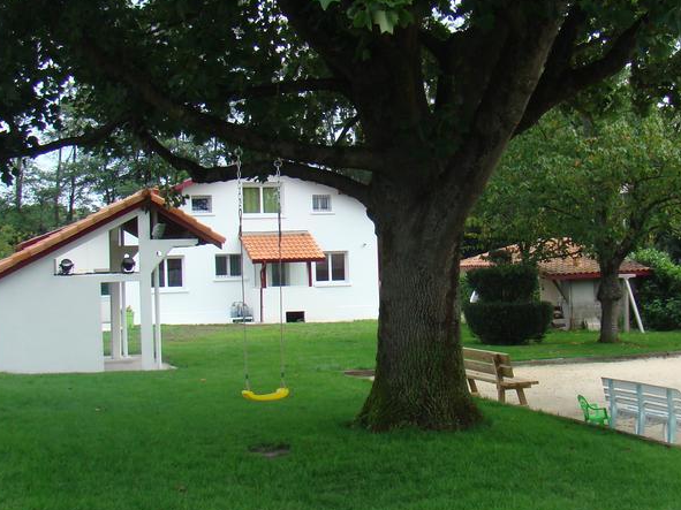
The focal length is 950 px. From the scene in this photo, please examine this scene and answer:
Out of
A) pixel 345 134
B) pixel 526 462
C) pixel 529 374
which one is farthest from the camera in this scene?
pixel 529 374

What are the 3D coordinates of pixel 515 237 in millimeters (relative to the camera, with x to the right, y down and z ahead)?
(4522, -446, 24181)

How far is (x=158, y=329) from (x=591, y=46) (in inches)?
463

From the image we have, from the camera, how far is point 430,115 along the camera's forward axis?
32.5 ft

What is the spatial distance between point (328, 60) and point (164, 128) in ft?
7.16

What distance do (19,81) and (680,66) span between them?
26.7 feet

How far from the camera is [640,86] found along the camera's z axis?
12761 mm

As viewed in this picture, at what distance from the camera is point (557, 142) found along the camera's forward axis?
892 inches

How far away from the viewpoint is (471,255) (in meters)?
43.4

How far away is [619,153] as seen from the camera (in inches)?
834

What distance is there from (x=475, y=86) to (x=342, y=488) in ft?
15.4

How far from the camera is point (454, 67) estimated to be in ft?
34.2

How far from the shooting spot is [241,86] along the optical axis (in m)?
10.2

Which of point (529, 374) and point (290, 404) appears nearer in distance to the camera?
point (290, 404)

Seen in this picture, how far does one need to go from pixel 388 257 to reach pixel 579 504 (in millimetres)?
3941

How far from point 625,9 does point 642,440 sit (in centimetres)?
442

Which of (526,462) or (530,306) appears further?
(530,306)

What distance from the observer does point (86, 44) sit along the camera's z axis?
31.2ft

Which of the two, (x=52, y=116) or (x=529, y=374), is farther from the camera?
(x=529, y=374)

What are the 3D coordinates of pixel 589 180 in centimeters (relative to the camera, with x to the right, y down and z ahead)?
(581, -175, 2176)

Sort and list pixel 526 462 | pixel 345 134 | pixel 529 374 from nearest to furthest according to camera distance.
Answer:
pixel 526 462 < pixel 345 134 < pixel 529 374

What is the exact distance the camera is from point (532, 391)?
50.4ft

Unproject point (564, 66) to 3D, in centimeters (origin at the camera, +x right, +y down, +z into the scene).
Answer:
(250, -211, 1046)
